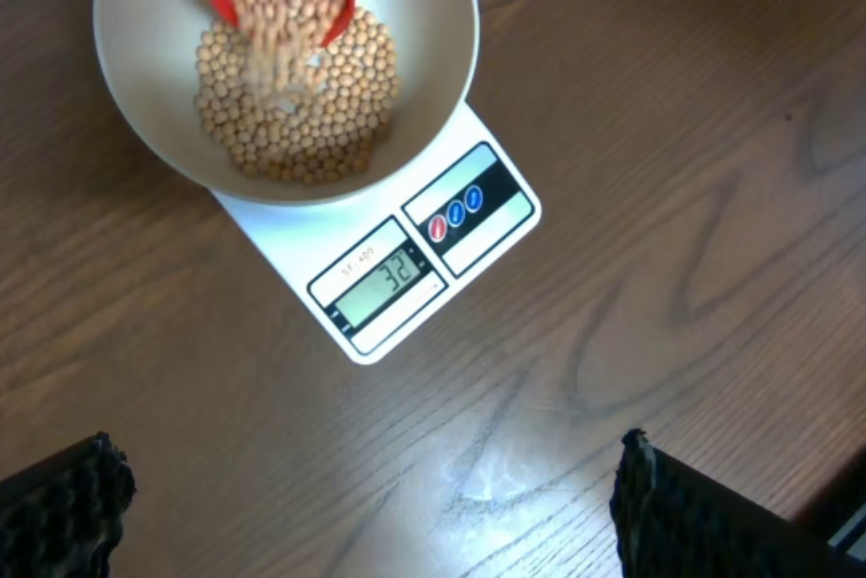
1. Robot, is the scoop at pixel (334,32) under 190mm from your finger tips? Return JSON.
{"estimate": false}
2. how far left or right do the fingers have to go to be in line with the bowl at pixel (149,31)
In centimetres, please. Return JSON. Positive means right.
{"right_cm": -11}
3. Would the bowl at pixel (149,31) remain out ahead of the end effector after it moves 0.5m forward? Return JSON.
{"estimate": false}
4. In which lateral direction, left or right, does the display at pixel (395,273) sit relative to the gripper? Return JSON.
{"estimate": "right"}
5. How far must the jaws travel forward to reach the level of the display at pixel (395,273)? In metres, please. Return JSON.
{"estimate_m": 0.21}
